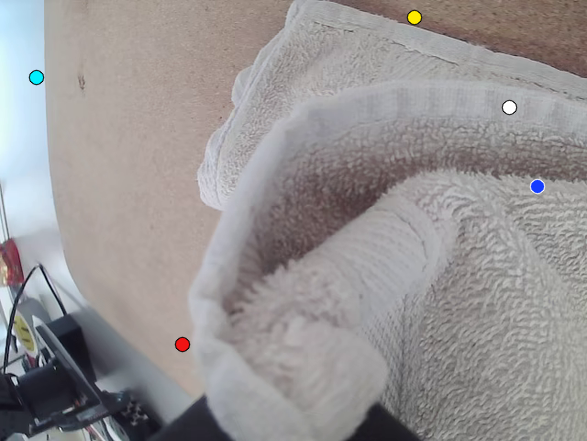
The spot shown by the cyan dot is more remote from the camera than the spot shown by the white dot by 344 millimetres.
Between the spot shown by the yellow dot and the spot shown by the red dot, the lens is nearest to the spot shown by the yellow dot.
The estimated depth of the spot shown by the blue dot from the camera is 144 millimetres.
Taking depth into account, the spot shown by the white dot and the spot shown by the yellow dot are 54 millimetres apart.
